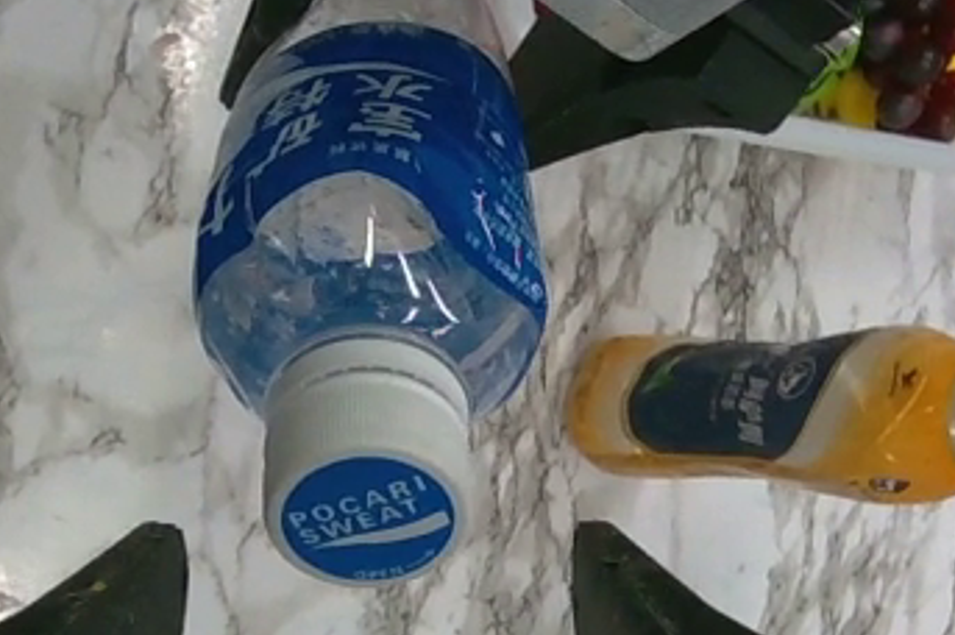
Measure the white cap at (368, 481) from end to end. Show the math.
Physical size ≈ 3.6 cm
Edge pixels: (368, 338), (368, 583)
Apparent size = 583 - 338 = 245 px
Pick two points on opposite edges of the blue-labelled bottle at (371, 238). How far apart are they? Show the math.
Physical size ≈ 6.0 cm
Edge pixels: (196, 266), (529, 213)
Apparent size = √((529 - 196)² + (266 - 213)²) = 337 px
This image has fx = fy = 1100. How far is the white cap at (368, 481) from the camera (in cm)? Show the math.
Depth = focal length × physical size / apparent size = 1100 × 3.6 / 245 = 16.2 cm
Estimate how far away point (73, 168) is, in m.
0.409
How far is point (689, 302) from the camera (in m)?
0.549
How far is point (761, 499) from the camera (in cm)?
57.4
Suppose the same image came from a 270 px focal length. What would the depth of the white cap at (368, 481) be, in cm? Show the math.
Depth = focal length × physical size / apparent size = 270 × 3.6 / 245 = 4.0 cm
